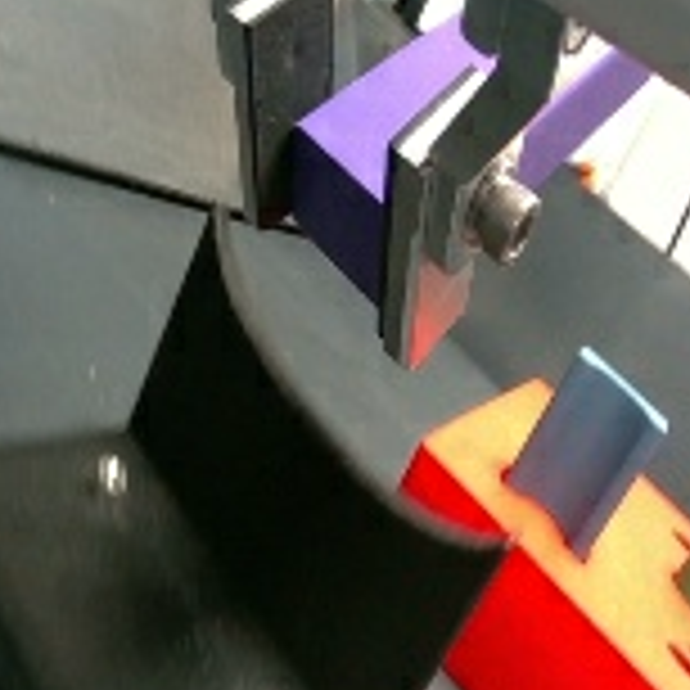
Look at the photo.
**Tell me how much more distant the surface at (x=520, y=620) is than the surface at (x=187, y=552).
[A] 40 millimetres [B] 21 millimetres**
[A] 40 millimetres

**Of the surface at (x=151, y=115) and the surface at (x=51, y=385), which sits deeper in the scene?
[A] the surface at (x=51, y=385) [B] the surface at (x=151, y=115)**
[B] the surface at (x=151, y=115)

**Give the depth of the surface at (x=372, y=354) relative to the camera.
[A] 480 millimetres [B] 797 millimetres**
[A] 480 millimetres

**Can you tell how far the surface at (x=223, y=507) is from the camera?
[A] 48 millimetres [B] 220 millimetres [C] 473 millimetres [D] 102 millimetres**
[B] 220 millimetres

